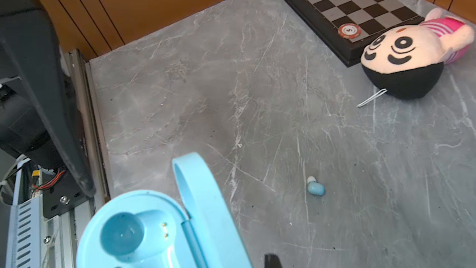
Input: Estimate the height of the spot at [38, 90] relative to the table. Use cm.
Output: Its height is 28.1 centimetres.
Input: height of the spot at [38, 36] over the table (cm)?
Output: It's 29.4 centimetres up.
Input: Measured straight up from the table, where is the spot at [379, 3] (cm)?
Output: It's 3.8 centimetres up.
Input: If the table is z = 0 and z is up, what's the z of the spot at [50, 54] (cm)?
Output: Its height is 28.8 centimetres.
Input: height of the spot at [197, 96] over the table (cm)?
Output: Its height is 0.0 centimetres.
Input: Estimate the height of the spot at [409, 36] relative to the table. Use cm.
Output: It's 9.4 centimetres up.
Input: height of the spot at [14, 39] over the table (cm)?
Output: Its height is 29.7 centimetres.
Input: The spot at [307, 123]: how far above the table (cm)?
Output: It's 0.0 centimetres up.
